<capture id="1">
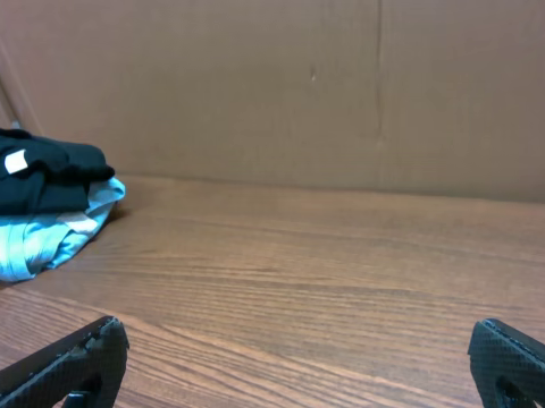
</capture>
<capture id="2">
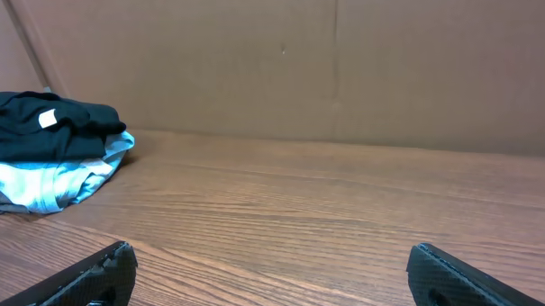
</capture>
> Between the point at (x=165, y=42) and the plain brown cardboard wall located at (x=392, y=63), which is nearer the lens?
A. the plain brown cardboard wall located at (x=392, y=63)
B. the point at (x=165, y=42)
A
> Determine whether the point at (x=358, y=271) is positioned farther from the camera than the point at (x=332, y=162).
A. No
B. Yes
A
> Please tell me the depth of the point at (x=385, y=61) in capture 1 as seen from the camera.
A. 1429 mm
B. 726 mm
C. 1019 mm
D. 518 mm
D
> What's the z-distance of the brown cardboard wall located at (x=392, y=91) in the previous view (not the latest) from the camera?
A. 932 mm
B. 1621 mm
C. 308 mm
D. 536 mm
D
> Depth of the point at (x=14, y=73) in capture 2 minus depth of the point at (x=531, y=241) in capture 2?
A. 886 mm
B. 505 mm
B
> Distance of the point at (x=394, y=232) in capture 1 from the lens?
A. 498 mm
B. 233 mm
A
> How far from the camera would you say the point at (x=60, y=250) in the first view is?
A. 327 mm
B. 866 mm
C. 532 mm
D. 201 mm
C
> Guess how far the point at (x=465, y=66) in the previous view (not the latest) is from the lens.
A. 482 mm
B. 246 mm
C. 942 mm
A
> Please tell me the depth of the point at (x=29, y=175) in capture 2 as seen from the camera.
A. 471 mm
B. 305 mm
A
